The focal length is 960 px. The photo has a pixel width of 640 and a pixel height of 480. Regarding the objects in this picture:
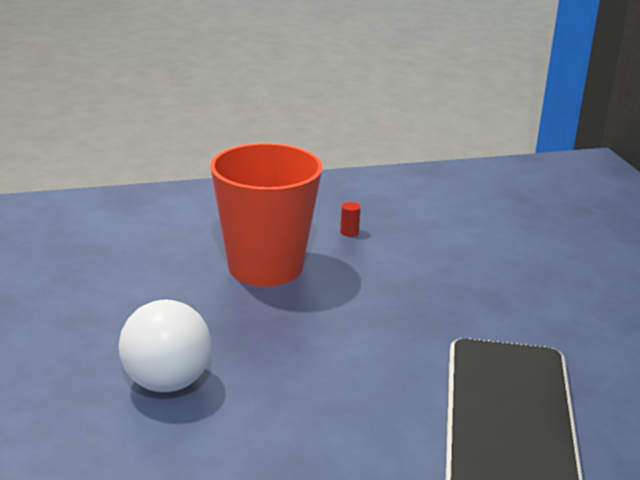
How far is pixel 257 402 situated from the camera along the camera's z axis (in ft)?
1.953

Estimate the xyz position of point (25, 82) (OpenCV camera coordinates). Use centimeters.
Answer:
(-105.6, -56.5, 342.8)

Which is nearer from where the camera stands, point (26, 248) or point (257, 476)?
point (257, 476)

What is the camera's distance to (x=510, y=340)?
666 millimetres

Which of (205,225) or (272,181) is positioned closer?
(272,181)

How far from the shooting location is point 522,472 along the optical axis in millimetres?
536

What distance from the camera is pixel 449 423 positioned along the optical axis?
1.879 feet

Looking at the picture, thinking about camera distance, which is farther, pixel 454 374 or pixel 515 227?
pixel 515 227

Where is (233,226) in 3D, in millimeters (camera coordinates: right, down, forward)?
(-63, -10, 694)

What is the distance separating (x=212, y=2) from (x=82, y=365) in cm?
404.8

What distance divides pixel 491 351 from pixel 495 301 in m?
0.079

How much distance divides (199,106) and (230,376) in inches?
107.91

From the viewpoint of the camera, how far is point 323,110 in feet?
10.790

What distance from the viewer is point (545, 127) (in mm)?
2339

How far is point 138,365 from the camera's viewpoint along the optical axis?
0.572 metres

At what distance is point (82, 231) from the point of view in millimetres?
783

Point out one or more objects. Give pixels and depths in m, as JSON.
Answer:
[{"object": "ball", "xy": [165, 346], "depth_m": 0.568}]

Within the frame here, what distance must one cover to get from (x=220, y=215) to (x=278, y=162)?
0.223ft
